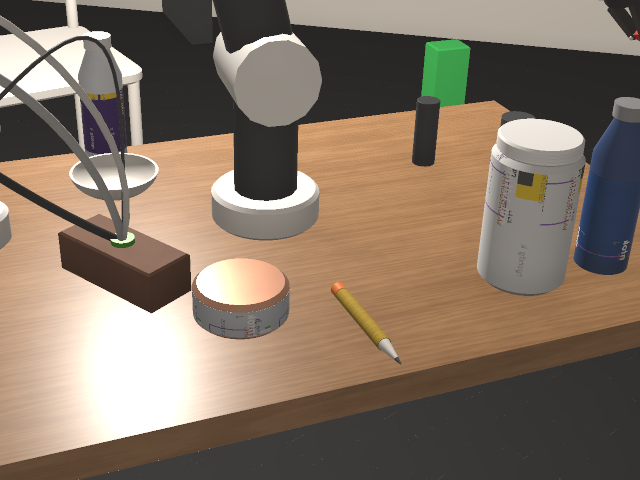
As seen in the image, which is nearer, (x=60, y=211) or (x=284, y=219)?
(x=60, y=211)

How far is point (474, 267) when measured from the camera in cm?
95.3

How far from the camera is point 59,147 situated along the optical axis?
9.930ft

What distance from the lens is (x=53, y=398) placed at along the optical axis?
29.86 inches

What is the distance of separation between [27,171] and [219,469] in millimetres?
867

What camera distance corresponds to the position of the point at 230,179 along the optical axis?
3.369 feet

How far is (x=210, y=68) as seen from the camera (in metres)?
3.698

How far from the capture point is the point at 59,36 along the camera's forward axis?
251.7 cm

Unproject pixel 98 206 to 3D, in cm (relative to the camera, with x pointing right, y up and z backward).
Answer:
(-23.5, 3.6, -104.0)

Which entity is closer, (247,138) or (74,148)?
(74,148)

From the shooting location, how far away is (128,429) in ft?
2.394

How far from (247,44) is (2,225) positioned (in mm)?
294

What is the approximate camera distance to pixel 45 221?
1007 mm

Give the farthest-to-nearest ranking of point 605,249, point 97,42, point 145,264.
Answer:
point 605,249 > point 145,264 > point 97,42

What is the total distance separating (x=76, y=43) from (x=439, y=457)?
1.385 metres

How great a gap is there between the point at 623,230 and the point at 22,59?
1.798 meters

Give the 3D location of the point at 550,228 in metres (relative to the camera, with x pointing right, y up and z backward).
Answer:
(0.205, 0.010, -0.870)
